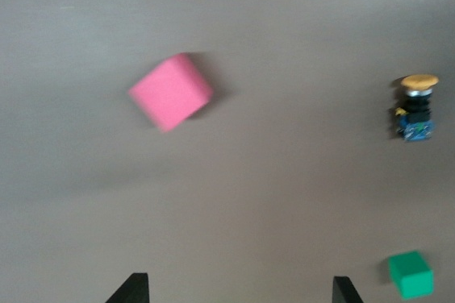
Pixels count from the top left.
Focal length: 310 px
Prompt: Would turning the camera left swing it away from or toward the green cube @ <411, 272>?
1) away from
2) toward
Response: 1

Prompt: Printed on a clear overhead transparency and flipped over, which side of the green cube @ <411, 272> would the pink cube @ <173, 91> show up on, right or left?
1) right
2) left
Response: 1

Prompt: In top-left-origin pixel coordinates, would checking whether the y of the pink cube @ <173, 91> exceeds the y of the green cube @ <411, 272> return true?
1) no
2) yes
Response: 1

Prompt: If I tell someone to run a cable straight from the camera to one object, which needs more cable, the green cube @ <411, 272> or the pink cube @ <173, 91>?
1) the green cube
2) the pink cube
Response: 1

Prompt: If the image were displayed upside down on a monitor, which of the pink cube @ <173, 91> or the green cube @ <411, 272> would a viewer see further down the screen?
1) the green cube
2) the pink cube
Response: 2

